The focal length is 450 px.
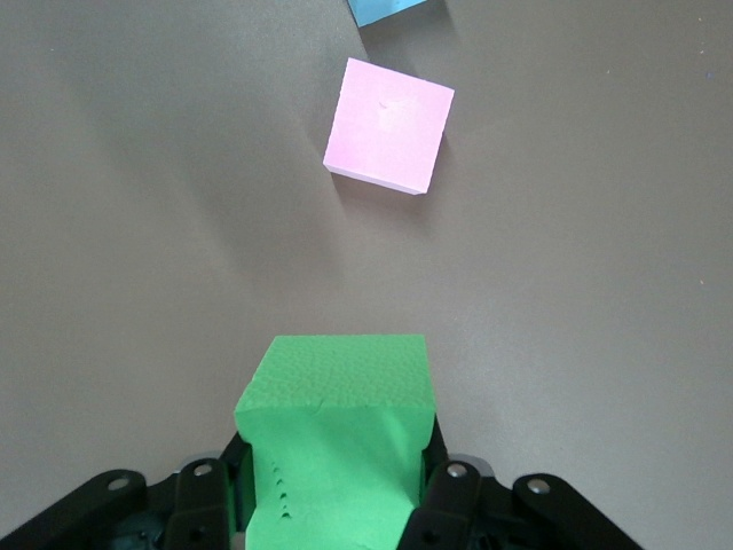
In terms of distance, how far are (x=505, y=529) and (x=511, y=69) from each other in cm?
29.2

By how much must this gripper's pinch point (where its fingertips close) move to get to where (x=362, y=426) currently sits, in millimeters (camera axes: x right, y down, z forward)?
(8, -22, -43)

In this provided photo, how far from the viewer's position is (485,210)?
1.045ft

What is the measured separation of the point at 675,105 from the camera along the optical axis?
0.31 m

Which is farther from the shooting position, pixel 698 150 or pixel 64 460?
pixel 64 460

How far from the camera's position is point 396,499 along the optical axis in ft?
0.41

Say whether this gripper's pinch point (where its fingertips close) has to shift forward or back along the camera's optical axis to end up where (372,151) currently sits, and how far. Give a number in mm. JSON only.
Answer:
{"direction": "forward", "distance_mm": 89}

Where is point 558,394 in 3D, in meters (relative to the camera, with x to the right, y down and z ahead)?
(0.146, 0.089, 0.342)

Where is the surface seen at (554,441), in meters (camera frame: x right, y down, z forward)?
(0.146, 0.128, 0.349)

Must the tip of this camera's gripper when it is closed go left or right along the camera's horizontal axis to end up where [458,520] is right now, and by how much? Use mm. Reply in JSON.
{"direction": "right", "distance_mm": 28}

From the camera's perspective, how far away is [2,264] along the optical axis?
1.050 ft

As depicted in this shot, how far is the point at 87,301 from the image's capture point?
325mm

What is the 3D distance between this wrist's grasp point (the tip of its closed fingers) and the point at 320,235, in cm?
18.4

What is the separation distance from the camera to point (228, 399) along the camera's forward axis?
34.0cm

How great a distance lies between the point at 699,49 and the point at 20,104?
1.533 ft

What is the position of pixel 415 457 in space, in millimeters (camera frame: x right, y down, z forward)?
(13, 50, 124)

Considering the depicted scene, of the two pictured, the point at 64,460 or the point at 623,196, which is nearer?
the point at 623,196

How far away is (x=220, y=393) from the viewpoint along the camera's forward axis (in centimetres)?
33.9

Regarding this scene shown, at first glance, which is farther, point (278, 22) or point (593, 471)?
point (593, 471)

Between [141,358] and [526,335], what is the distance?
291 mm

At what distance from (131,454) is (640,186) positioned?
1.427 feet

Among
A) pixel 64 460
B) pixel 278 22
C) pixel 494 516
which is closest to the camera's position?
pixel 494 516

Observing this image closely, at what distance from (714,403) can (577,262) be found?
0.530 ft

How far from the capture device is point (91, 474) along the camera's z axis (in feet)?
1.14

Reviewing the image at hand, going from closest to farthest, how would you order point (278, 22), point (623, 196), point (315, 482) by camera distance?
point (315, 482), point (278, 22), point (623, 196)

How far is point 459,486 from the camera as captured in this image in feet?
0.36

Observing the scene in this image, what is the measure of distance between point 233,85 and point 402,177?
0.14 meters
